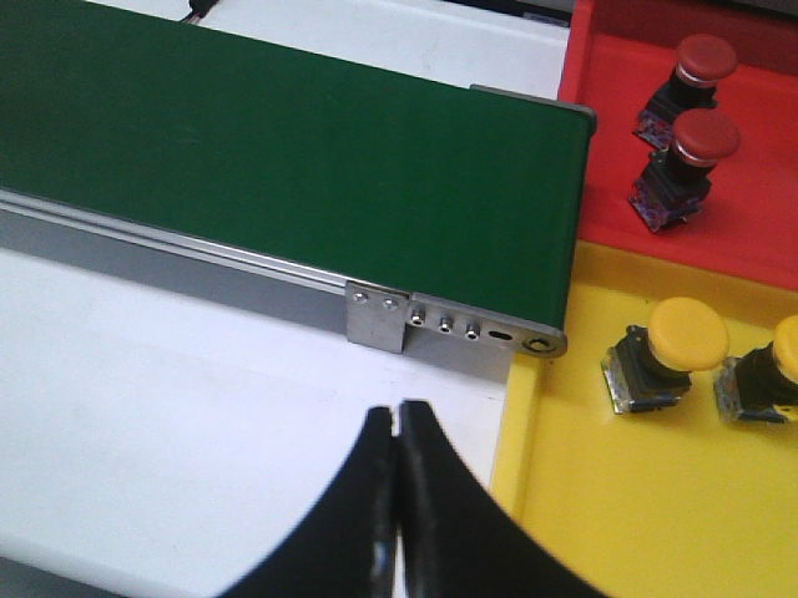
### If the gripper sweeps from the far right of the camera view to the far left, does it pass the yellow button at pixel (x=688, y=336) before or after passing its current position?
A: after B: before
B

### Scanning upward from the bottom edge of the image, which of the red button at pixel (x=707, y=56) or the yellow button at pixel (x=688, y=336) do you hit first?
A: the red button B: the yellow button
B

### After a horizontal flip of this frame, like a selfie preview, where would the yellow tray at pixel (x=671, y=501) appear: left or right?
A: right B: left
B

### If you guide a person sharing the camera's view toward the yellow button at pixel (x=688, y=336) by clock directions, with 12 straight ahead, is it closer to 3 o'clock or 9 o'clock?
A: 9 o'clock B: 3 o'clock
B

### Splitting the image down the middle, would the right piece hold more or less of the yellow tray at pixel (x=671, y=501) than the left piece?
A: more B: less
A

### Of the gripper's right or left sides in the wrist camera view, which one lacks the red button at pixel (x=707, y=56)?
A: right B: left
B

